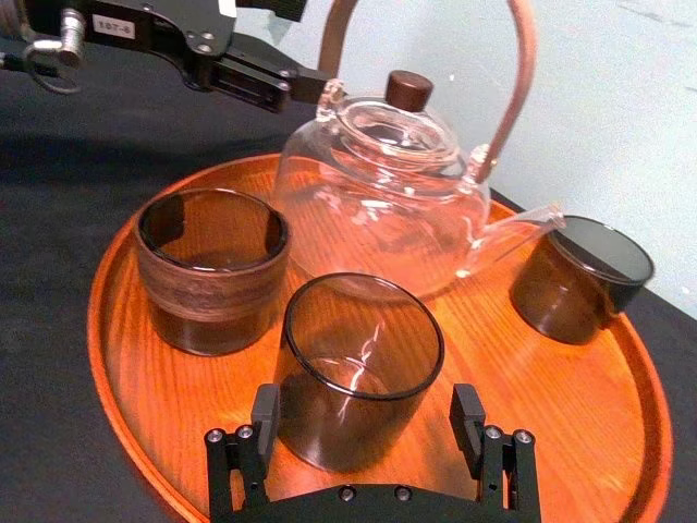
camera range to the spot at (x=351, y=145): 0.248 m
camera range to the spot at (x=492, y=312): 0.295 m
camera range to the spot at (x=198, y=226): 0.232 m
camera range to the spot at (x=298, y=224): 0.258 m
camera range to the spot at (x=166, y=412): 0.192 m
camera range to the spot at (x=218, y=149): 0.394 m
